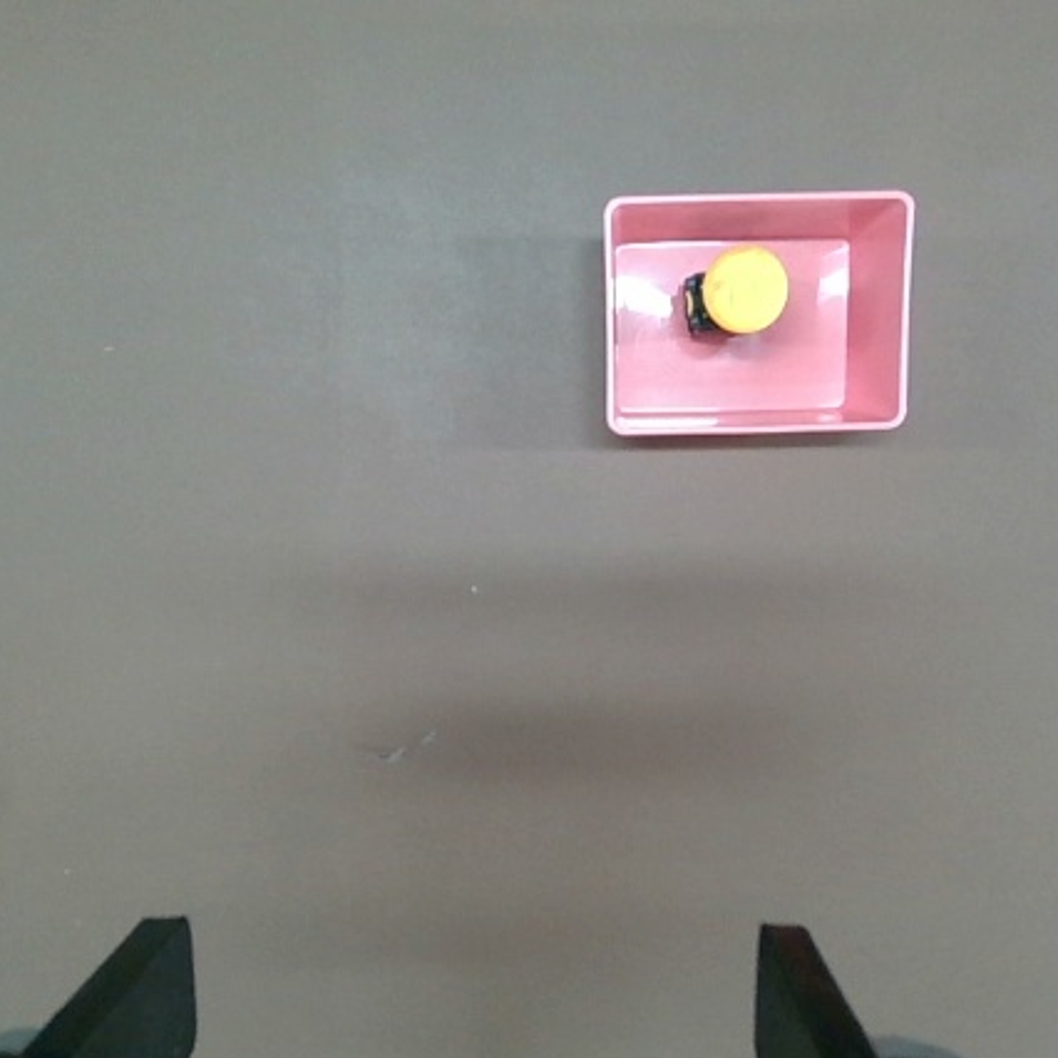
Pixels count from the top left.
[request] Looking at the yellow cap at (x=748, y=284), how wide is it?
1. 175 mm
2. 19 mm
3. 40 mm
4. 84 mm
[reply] 3
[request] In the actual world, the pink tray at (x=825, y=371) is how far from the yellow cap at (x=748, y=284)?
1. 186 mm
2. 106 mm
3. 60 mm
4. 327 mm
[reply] 2
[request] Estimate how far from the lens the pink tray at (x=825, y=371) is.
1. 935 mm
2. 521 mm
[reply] 2
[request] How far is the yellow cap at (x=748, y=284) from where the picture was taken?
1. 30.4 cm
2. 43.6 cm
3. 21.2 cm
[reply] 2
